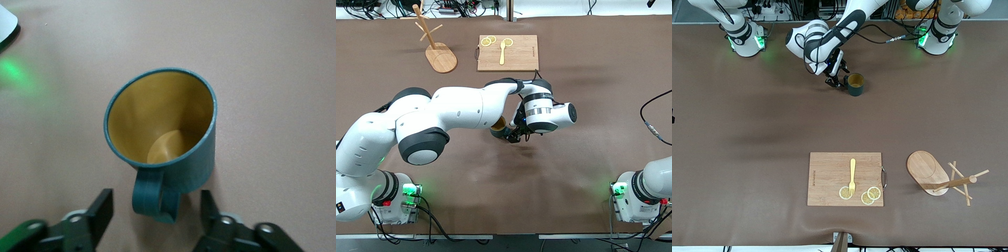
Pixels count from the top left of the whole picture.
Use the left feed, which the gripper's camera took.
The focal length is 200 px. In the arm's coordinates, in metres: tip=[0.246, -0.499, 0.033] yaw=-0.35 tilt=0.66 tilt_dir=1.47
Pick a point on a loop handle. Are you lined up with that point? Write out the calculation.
Loop handle: at (155, 199)
Where the gripper would land if lowered vertically: (156, 205)
Error right in the picture ≈ 0.009 m
Error up in the picture ≈ -0.005 m (measured parallel to the ground, though from here the point appears above the landing spot)
Picture right, in the arm's axes = (cos(yaw), sin(yaw)) = (cos(-0.35), sin(-0.35)) = (0.939, -0.343)
Picture up, in the arm's axes = (-sin(yaw), cos(yaw)) = (0.343, 0.939)
Move = error right * picture right + error up * picture up = 0.009 * (0.939, -0.343) + (-0.005) * (0.343, 0.939) = (0.007, -0.008) m
Goal = tip + move = (0.246, -0.499) + (0.007, -0.008) = (0.253, -0.507) m
Distance to move = sqrt(0.007^2 + (-0.008)^2) = 0.011 m
Lined up (within 0.02 m)? 0.011 < 0.02, so yes
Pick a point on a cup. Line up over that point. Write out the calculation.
Cup: at (160, 129)
Where the gripper would land if lowered vertically: (156, 205)
Error right in the picture ≈ -0.003 m
Error up in the picture ≈ 0.084 m
Picture right, in the arm's axes = (cos(yaw), sin(yaw)) = (cos(-0.35), sin(-0.35)) = (0.939, -0.343)
Picture up, in the arm's axes = (-sin(yaw), cos(yaw)) = (0.343, 0.939)
Move = error right * picture right + error up * picture up = -0.003 * (0.939, -0.343) + 0.084 * (0.343, 0.939) = (0.026, 0.080) m
Goal = tip + move = (0.246, -0.499) + (0.026, 0.080) = (0.272, -0.419) m
Distance to move = sqrt(0.026^2 + 0.080^2) = 0.084 m
Lined up before moving (within 0.02 m)? 0.084 >= 0.02, so no
